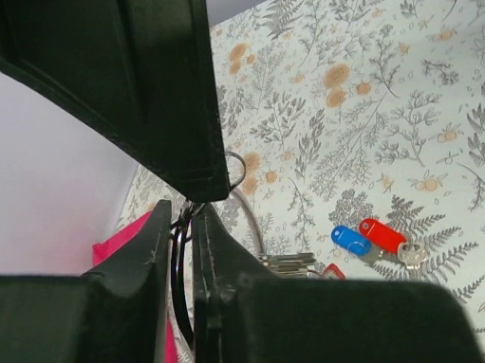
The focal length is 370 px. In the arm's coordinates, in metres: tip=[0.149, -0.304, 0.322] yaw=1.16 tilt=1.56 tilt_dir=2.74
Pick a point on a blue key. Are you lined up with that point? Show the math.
Blue key: at (349, 239)
Where the gripper would land if lowered straight down: (425, 345)
Error right in the image: about -0.033 m
Error up in the image: about 0.114 m
Image right, in the arm's axes = (cos(yaw), sin(yaw)) = (cos(1.16), sin(1.16)) = (0.399, 0.917)
Image up, in the arm's axes = (-sin(yaw), cos(yaw)) = (-0.917, 0.399)
Move = error right * image right + error up * image up = -0.033 * (0.399, 0.917) + 0.114 * (-0.917, 0.399) = (-0.118, 0.015) m
Target = tip + move = (0.149, -0.304) + (-0.118, 0.015) = (0.031, -0.289) m
Distance to move = sqrt((-0.118)^2 + 0.015^2) = 0.119 m
Lined up (within 0.02 m)? 0.119 >= 0.02, so no
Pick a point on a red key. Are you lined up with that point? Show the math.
Red key: at (376, 231)
Where the gripper would land if lowered straight down: (425, 345)
Error right in the image: about -0.003 m
Error up in the image: about 0.109 m
Image right, in the arm's axes = (cos(yaw), sin(yaw)) = (cos(1.16), sin(1.16)) = (0.399, 0.917)
Image up, in the arm's axes = (-sin(yaw), cos(yaw)) = (-0.917, 0.399)
Move = error right * image right + error up * image up = -0.003 * (0.399, 0.917) + 0.109 * (-0.917, 0.399) = (-0.101, 0.041) m
Target = tip + move = (0.149, -0.304) + (-0.101, 0.041) = (0.048, -0.263) m
Distance to move = sqrt((-0.101)^2 + 0.041^2) = 0.109 m
Lined up (within 0.02 m)? 0.109 >= 0.02, so no
